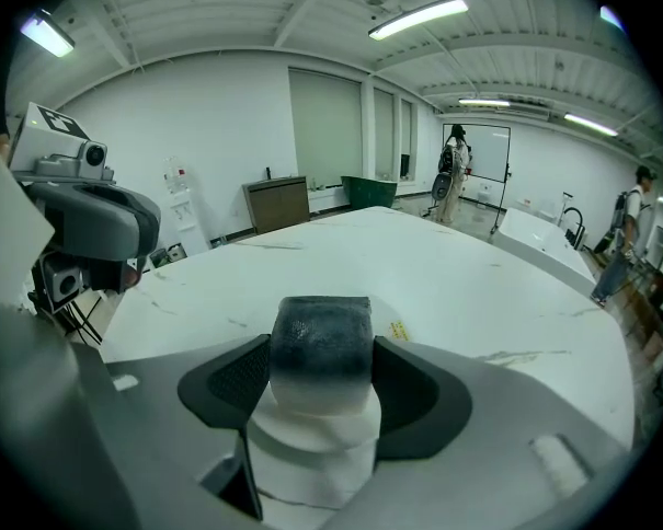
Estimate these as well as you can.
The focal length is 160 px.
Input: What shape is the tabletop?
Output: The tabletop looks broad with rounded, curving edges, though the wide lens bends its outline.
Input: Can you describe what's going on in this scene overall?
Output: A gripper is at a white, marble-patterned table in a bright room with white walls and ceiling lights. Two people wearing backpacks stand in the background, near a whiteboard and a white basin with a dark tap. Another handheld-looking device with a camera is visible on the left.
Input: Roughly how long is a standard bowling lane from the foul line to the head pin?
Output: It is 60 feet, or about 18.3 metres, from the foul line to the head pin.
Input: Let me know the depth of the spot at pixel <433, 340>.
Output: 147 mm
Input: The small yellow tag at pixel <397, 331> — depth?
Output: 158 mm
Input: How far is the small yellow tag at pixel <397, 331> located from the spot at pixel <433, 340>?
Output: 39 mm
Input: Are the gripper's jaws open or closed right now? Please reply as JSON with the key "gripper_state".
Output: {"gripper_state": "open"}
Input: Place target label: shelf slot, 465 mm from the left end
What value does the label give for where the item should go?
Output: The label gives 465 mm from the left end.
